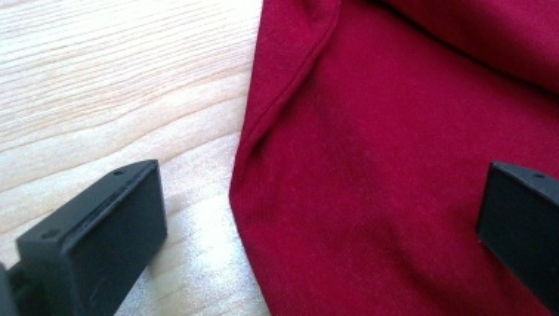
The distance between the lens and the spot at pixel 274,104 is 10.0 centimeters.
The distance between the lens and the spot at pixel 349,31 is 12.8 centimeters.
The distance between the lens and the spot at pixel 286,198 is 9.2 centimeters.
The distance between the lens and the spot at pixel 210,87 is 12.1 centimeters.
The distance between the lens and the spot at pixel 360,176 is 9.4 centimeters.
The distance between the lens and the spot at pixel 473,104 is 10.8 centimeters.
